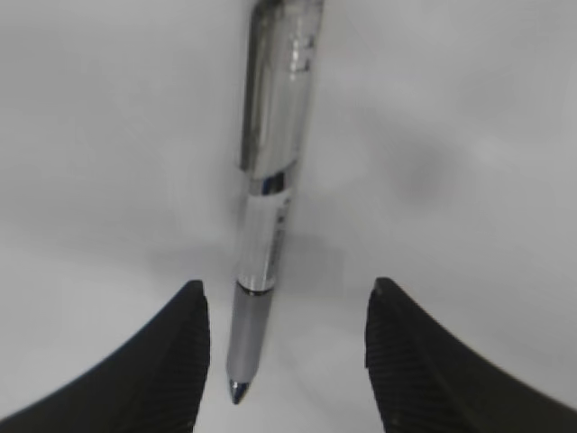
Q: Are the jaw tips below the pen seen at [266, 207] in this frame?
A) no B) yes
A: B
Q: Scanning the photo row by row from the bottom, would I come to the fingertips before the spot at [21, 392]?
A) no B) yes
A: A
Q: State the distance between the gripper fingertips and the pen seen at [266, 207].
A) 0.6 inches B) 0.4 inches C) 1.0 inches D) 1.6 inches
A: C
